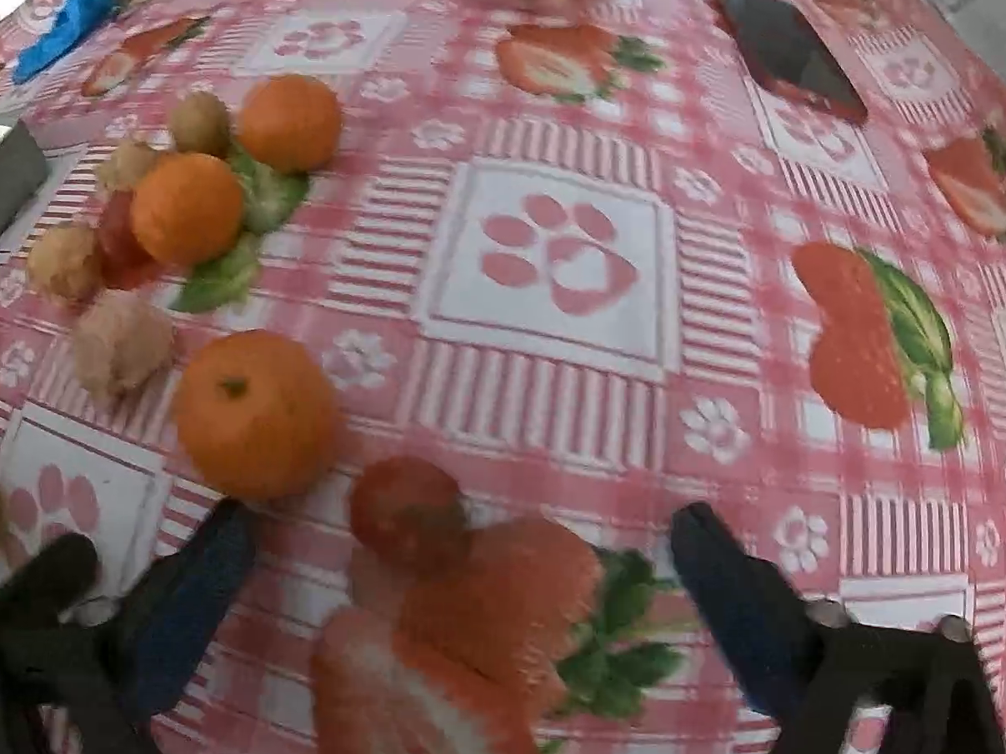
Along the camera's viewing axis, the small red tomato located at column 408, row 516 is 97 mm out.
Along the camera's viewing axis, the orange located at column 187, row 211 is 126 mm out.
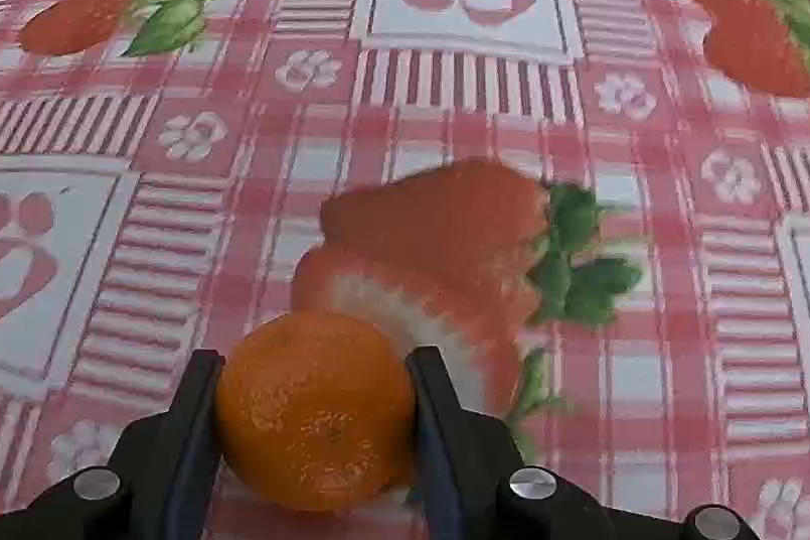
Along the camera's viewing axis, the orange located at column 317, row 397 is 93 mm out.
